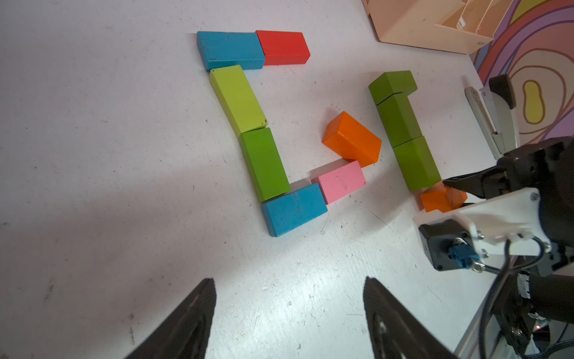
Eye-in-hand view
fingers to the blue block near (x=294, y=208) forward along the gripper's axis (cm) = 9
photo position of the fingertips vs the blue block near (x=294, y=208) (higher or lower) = lower
